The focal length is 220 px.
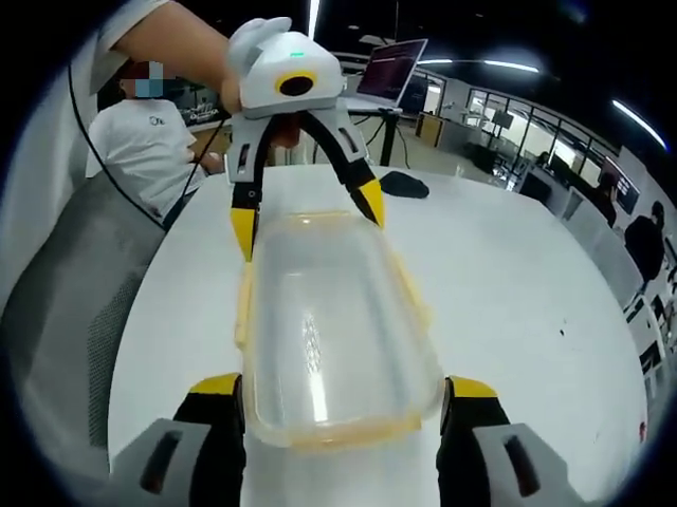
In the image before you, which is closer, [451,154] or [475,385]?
[475,385]

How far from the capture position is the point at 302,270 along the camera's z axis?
21.5 cm

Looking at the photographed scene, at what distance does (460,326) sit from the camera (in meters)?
0.215

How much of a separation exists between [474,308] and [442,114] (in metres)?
5.775

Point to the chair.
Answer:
(58, 317)

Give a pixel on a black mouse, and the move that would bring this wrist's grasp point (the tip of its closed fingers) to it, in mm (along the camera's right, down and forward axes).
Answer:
(400,184), offset (106, -220, 268)

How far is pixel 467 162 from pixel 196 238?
5052 mm

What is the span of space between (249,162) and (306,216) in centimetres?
7.2

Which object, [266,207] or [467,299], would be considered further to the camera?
[266,207]

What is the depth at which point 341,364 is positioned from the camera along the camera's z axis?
0.160 m

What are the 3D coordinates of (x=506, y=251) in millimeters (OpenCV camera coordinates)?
(304, -33, 323)

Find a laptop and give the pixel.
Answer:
(389, 70)

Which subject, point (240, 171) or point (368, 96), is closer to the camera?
point (240, 171)

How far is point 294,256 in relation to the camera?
0.212m

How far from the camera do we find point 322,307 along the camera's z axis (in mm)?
192

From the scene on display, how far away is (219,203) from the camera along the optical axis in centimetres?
34.7

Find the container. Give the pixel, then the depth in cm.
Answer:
(328, 327), 18.0 cm

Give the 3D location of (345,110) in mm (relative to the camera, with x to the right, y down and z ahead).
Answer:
(5, -149, 168)

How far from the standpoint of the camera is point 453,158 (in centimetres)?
364.5

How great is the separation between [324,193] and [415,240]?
0.181m

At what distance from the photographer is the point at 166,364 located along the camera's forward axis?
153 mm
